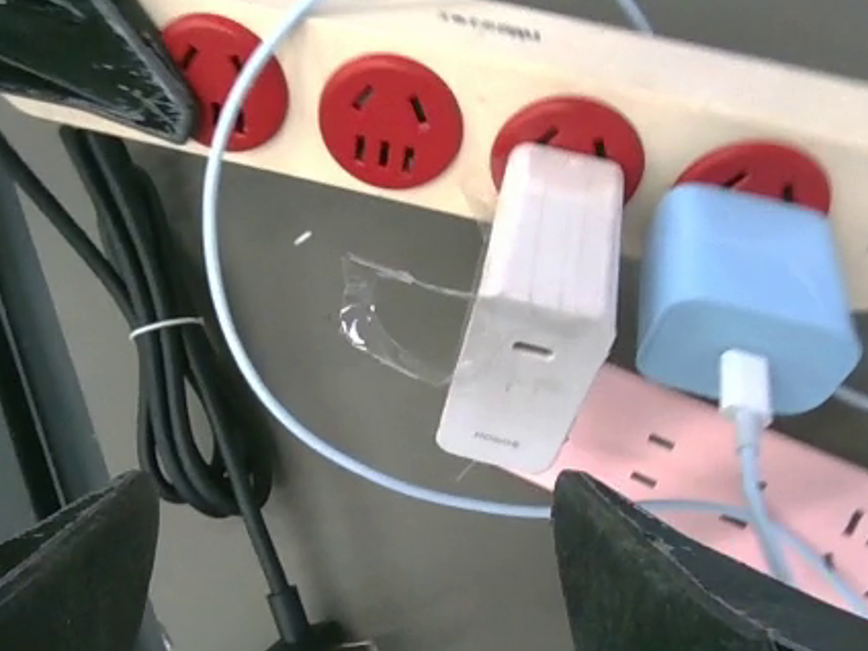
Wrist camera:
Which of the blue plug at (746, 304) or the pink strip at (864, 527) would a wiper moving upward from the image's bottom border reach sooner? Return JSON. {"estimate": "the pink strip"}
Which thirds line would the pink strip at (864, 527) have to cross the centre of the frame to reach: left or right? Return JSON. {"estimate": "left"}
If the robot finishes with the beige power strip at (541, 35) and moves on to the blue plug at (746, 304), is its sideways motion in the image to the left or right? Return JSON. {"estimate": "right"}
A box must be placed so both the beige power strip at (541, 35) and the blue plug at (746, 304) are to its left in the image. Which one should it sit just beside, the blue plug at (746, 304) or the beige power strip at (541, 35)? Return JSON. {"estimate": "the blue plug"}
Reading the photo row by row from the top, which of the pink strip at (864, 527) or the beige power strip at (541, 35) would you reach first? Return JSON. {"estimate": "the beige power strip"}
